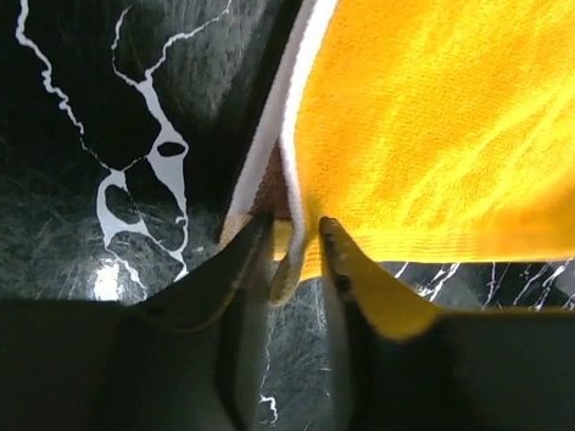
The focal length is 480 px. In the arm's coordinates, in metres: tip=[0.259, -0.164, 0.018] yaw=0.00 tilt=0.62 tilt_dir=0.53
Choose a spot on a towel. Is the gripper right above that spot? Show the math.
Towel: at (485, 60)
Going straight down, the gripper lands at: (293, 228)
Error right in the image ≈ 0.074 m
Error up in the image ≈ 0.043 m
Image right, in the arm's axes = (cos(yaw), sin(yaw)) = (cos(0.00), sin(0.00)) = (1.000, 0.000)
Image up, in the arm's axes = (-sin(yaw), cos(yaw)) = (0.000, 1.000)
Move = error right × image right + error up × image up = 0.074 × (1.000, 0.000) + 0.043 × (0.000, 1.000) = (0.074, 0.043) m
Goal = tip + move = (0.259, -0.164) + (0.074, 0.043) = (0.333, -0.121) m
Distance to move = √(0.074² + 0.043²) = 0.086 m
Lined up (within 0.02 m)? 0.086 ≥ 0.02, so no
